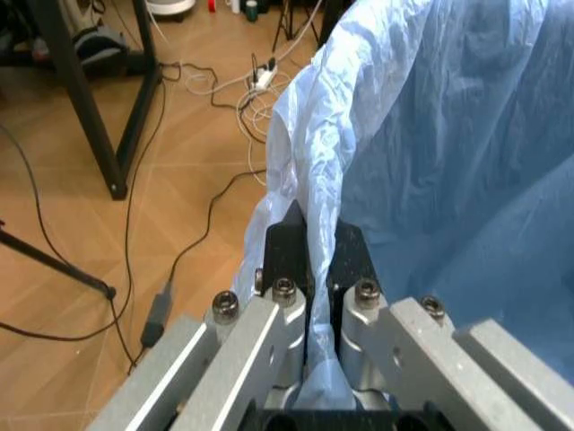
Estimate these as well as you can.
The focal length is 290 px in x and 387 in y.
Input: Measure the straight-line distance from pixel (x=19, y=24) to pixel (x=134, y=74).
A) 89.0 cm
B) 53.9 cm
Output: B)
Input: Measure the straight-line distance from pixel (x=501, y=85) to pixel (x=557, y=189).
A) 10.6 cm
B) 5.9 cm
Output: B)
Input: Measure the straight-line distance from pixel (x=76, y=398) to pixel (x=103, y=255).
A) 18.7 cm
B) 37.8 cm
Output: B)
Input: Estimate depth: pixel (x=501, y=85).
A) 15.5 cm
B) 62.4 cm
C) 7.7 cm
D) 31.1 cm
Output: A)
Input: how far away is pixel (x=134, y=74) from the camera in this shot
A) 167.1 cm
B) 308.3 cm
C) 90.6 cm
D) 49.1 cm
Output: A)
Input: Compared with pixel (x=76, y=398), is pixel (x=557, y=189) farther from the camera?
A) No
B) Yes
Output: A)
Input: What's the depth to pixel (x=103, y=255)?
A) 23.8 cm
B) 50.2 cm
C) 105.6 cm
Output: C)
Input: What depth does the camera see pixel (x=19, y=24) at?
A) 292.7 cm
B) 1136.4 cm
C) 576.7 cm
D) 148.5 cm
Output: D)
